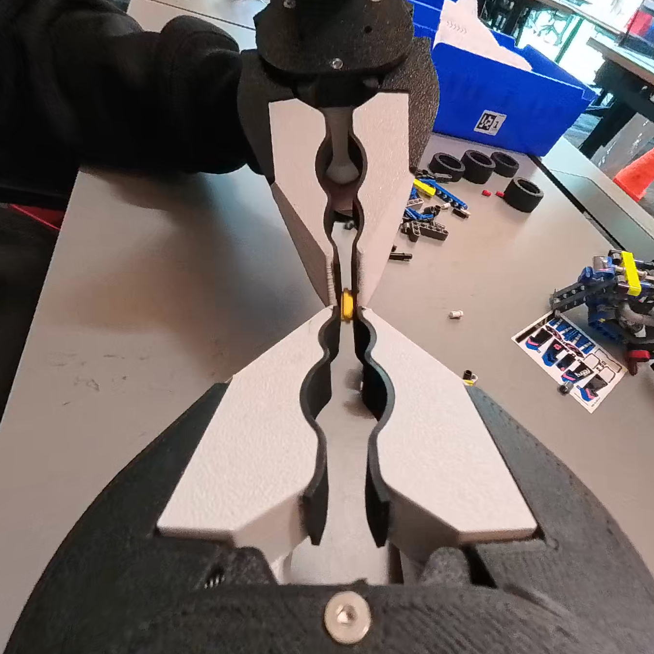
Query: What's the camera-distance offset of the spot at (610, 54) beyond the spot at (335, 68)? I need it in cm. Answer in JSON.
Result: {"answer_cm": 156.3}
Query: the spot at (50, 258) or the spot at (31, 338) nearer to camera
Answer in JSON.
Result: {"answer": "spot at (31, 338)"}
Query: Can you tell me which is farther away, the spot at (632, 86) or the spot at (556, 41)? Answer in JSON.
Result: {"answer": "spot at (556, 41)"}
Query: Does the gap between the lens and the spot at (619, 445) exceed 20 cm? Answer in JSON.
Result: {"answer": true}
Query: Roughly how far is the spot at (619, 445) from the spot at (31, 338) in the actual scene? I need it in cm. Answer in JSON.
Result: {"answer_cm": 37.1}
